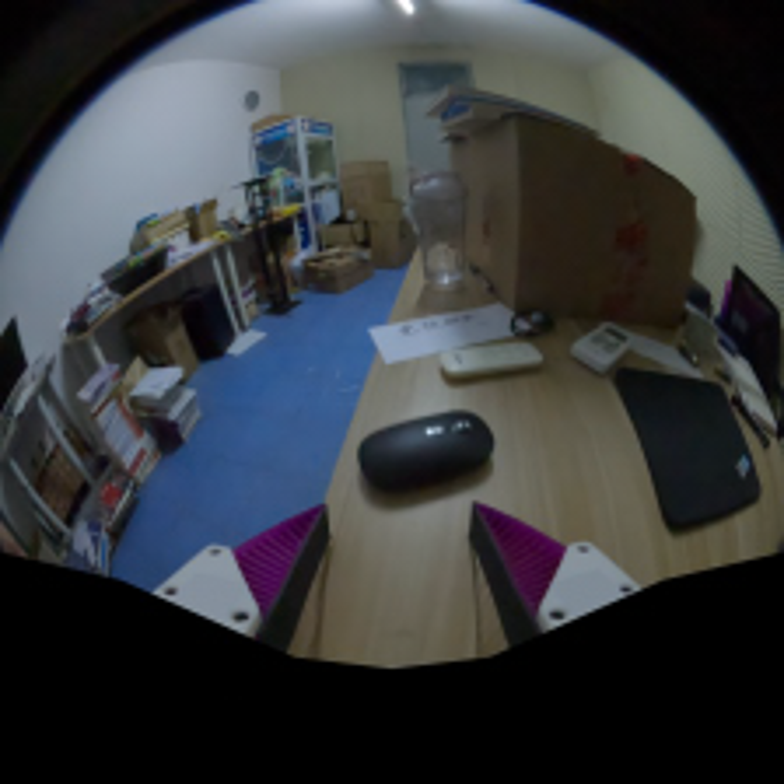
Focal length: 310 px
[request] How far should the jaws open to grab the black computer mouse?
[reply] 4.4 cm
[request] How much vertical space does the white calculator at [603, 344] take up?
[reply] 2.0 cm
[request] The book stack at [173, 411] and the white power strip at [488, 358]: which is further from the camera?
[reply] the book stack
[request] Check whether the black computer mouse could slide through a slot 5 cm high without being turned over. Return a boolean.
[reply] true
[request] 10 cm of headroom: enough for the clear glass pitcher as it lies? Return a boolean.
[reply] false
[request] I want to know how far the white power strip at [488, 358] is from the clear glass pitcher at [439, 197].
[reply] 27.5 cm
